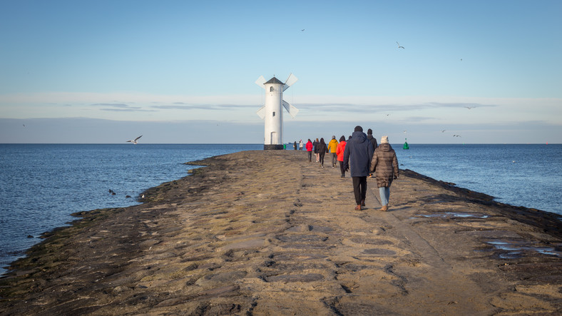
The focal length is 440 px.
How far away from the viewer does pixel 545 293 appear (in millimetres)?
4957

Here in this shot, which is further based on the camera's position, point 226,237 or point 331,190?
point 331,190

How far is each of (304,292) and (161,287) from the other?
2.19 meters

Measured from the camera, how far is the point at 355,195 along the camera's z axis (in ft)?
36.9

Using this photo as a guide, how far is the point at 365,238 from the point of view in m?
7.97

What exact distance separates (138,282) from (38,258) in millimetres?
5852

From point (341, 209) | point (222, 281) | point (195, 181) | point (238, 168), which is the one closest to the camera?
point (222, 281)

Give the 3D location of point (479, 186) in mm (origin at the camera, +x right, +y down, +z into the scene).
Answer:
(15388, 2210, 33906)

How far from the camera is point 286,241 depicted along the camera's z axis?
25.7 feet

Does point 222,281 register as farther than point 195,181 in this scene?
No

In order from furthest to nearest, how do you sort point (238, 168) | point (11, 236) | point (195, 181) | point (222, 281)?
point (238, 168) > point (195, 181) > point (11, 236) > point (222, 281)

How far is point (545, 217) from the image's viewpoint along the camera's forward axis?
17766mm

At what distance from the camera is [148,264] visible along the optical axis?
8.01 meters

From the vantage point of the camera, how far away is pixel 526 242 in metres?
7.75

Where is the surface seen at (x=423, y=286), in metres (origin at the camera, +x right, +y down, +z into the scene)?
(1.75, 1.57, 5.35)

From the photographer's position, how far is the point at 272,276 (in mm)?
5801

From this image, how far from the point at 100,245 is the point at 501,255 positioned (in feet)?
30.1

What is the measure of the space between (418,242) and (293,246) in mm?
2228

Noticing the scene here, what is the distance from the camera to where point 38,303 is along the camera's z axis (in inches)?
263

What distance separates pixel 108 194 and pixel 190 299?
23470mm

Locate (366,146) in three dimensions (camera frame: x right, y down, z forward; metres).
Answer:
(2.29, -0.30, 11.68)

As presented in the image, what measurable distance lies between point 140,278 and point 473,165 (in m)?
64.8
